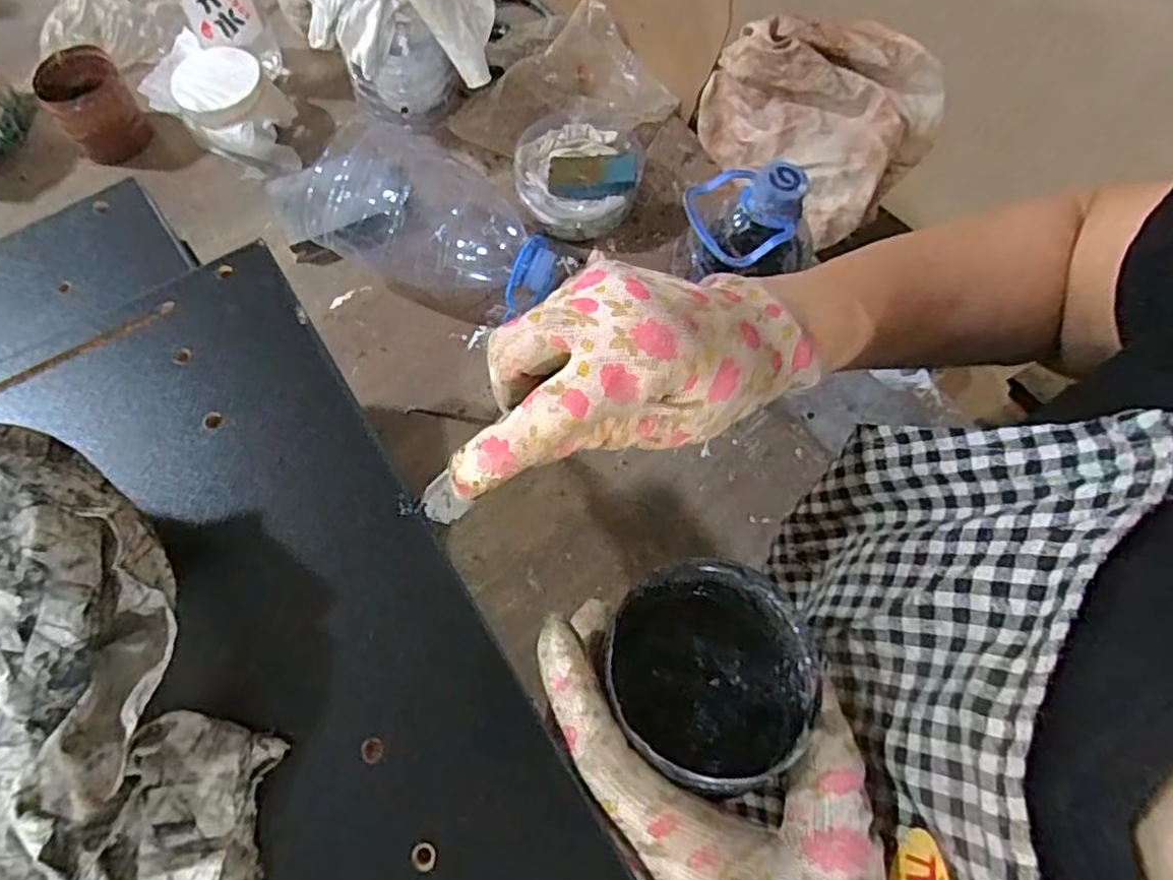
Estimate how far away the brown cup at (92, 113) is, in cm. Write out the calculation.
Opposite edges: (56, 51), (130, 162)
Physical span ≈ 11.3 cm
Span in the image = √((130 - 56)² + (162 - 51)²) = 133 px
Focal length ≈ 670 px
Distance from the camera = focal length · physical span / span in the image = 670 · 11.3 / 133 = 56.9 cm
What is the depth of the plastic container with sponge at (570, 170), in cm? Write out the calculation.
Opposite edges: (513, 174), (642, 174)
Physical span ≈ 10.7 cm
Span in the image = 642 - 513 = 129 px
Distance from the camera = focal length · physical span / span in the image = 670 · 10.7 / 129 = 55.6 cm
